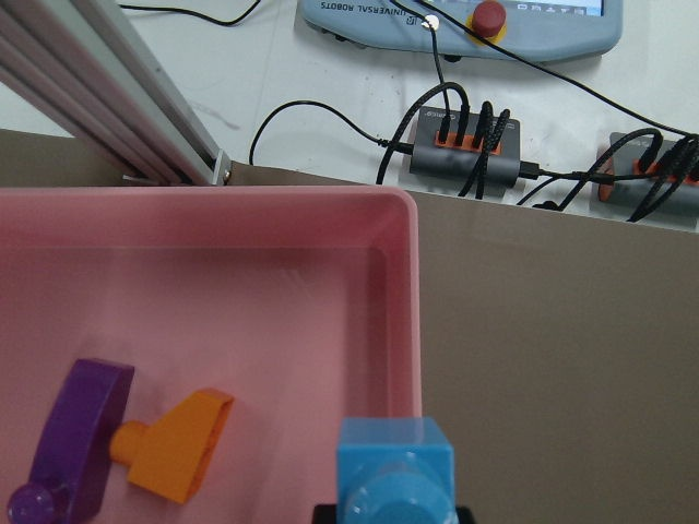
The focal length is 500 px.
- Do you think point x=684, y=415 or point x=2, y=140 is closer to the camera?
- point x=684, y=415
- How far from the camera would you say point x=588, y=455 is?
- 32.7 centimeters
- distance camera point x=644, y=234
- 35.2 centimeters
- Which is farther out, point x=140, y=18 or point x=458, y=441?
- point x=140, y=18
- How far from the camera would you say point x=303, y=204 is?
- 27.3 centimeters
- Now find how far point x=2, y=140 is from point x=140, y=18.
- 21.5 centimeters
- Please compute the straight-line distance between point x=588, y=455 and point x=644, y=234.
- 15.6 centimeters
